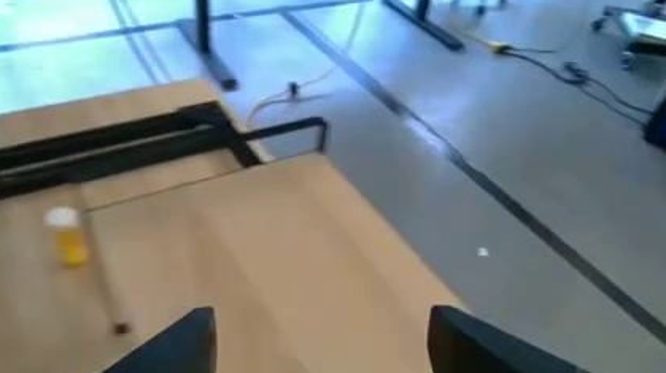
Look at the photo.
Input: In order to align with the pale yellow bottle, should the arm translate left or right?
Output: Left
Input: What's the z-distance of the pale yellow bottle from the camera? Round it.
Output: About 49 cm
